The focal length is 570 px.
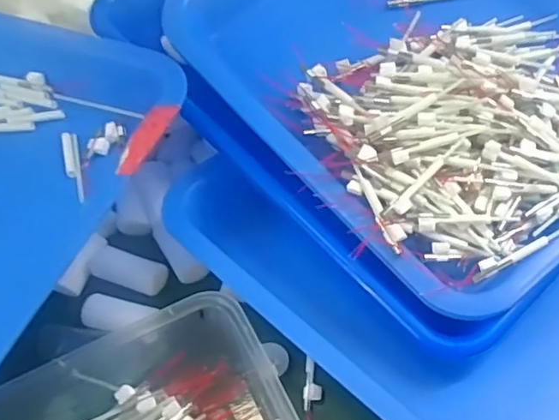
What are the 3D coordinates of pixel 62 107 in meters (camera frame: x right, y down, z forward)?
(-0.121, -0.055, 0.401)

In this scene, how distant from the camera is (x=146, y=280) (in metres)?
0.381

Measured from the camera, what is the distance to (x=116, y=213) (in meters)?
0.412

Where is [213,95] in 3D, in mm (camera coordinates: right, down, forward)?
(-32, -62, 367)

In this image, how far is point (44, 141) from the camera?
1.264ft

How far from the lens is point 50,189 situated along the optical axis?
363mm

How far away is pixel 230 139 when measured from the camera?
1.170 feet

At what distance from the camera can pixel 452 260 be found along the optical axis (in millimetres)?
290

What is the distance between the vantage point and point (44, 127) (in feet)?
1.293

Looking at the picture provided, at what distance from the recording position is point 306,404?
0.319 metres

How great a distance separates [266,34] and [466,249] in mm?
195

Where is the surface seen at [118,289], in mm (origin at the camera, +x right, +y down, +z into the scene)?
(-92, 52, 381)

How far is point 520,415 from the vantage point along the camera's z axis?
27.2 cm

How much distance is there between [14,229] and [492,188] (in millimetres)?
259

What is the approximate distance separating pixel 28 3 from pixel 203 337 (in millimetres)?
256

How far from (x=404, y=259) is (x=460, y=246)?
3.2cm
